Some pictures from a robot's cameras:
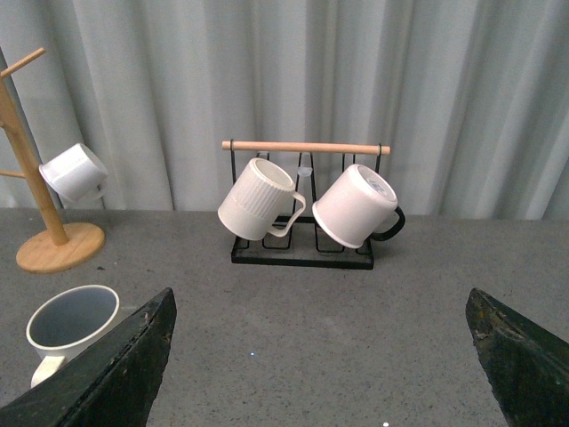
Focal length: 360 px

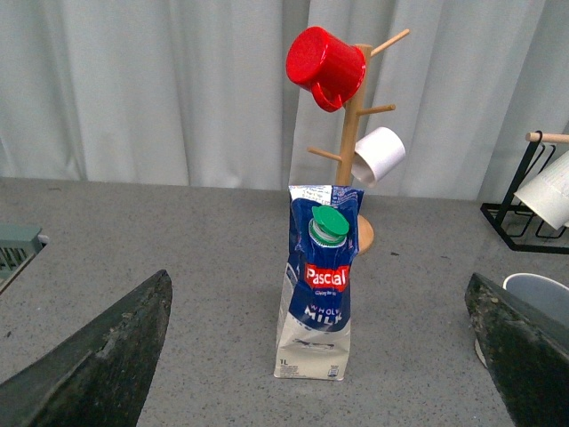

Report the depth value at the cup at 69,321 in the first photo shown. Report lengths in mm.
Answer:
About 377 mm.
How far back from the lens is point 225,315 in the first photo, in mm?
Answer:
About 471 mm.
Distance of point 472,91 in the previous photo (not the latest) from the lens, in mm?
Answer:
About 608 mm.
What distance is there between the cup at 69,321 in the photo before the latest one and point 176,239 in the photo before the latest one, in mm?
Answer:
About 261 mm.
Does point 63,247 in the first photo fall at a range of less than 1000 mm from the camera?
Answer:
Yes.
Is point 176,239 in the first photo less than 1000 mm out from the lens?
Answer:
Yes.
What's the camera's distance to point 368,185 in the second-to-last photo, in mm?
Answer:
About 464 mm.
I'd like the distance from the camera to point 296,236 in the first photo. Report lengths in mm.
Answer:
About 629 mm.
